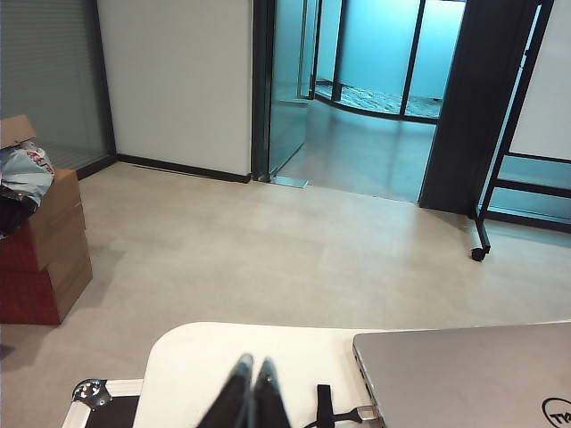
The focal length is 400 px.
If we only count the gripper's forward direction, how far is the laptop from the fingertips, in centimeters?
20.0
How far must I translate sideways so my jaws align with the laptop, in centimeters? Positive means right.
+18.5
